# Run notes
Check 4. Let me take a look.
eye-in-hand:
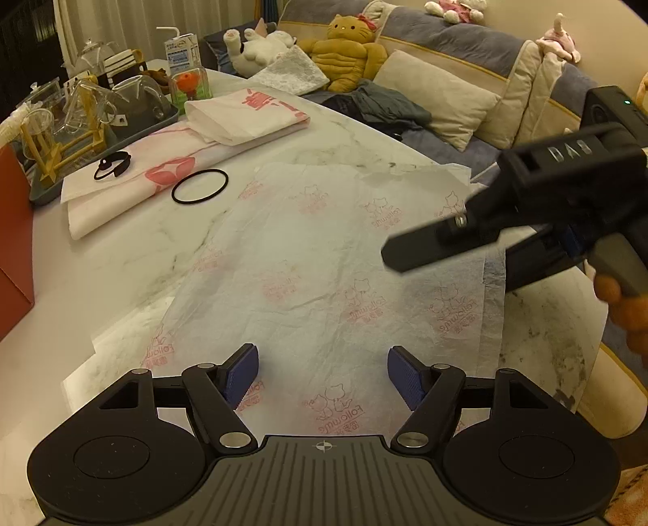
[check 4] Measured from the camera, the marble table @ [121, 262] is 20.5 cm away.
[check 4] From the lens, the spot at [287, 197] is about 24.3 cm away.
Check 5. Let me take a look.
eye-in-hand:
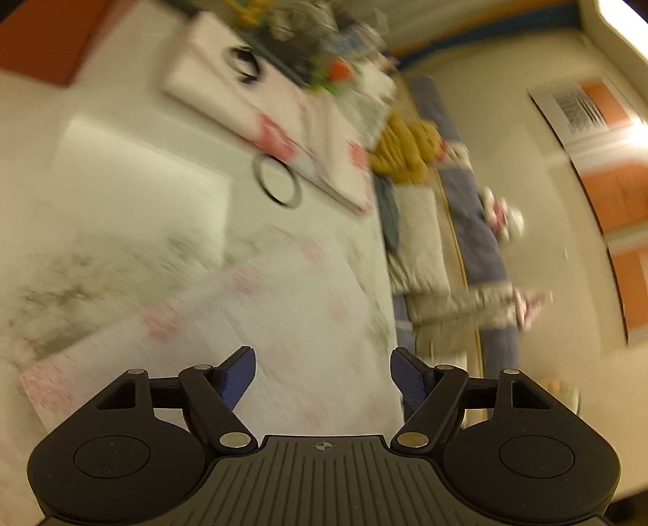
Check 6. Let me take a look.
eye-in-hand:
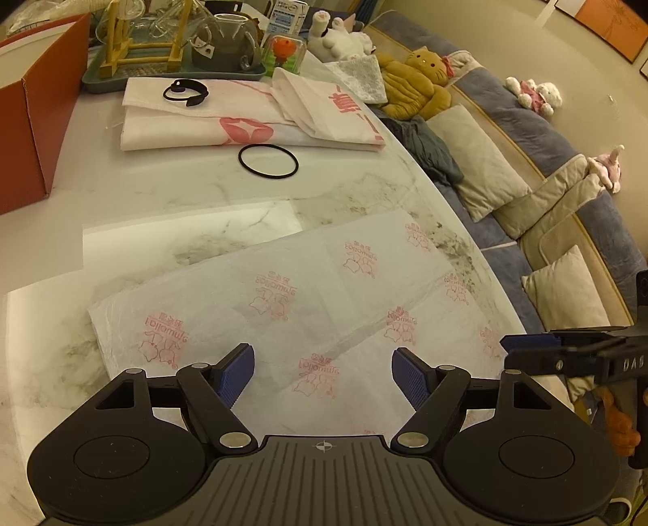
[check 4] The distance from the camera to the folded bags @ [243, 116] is 30.0 cm.
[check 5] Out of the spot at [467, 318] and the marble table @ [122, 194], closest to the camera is the marble table @ [122, 194].
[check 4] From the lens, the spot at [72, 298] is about 18.4 cm away.
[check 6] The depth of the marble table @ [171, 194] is 20.0 cm.
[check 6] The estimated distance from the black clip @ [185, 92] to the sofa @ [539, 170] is 120.5 cm.
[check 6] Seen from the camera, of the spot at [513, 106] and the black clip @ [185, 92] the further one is the spot at [513, 106].
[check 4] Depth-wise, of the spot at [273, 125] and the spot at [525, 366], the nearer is the spot at [525, 366].
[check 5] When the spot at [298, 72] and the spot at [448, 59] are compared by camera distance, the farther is the spot at [448, 59].
